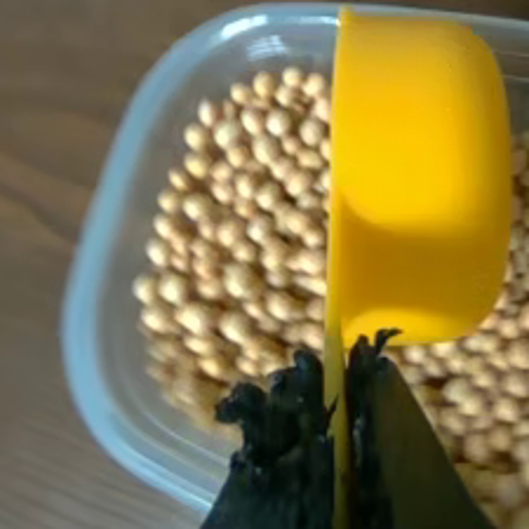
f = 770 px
> I'm about to grab the yellow scoop at column 419, row 224. How wide is it? (in inches) Round it. Return JSON.
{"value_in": 1}
> how long the yellow scoop at column 419, row 224 is? (in inches) Round it. Return JSON.
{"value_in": 2}
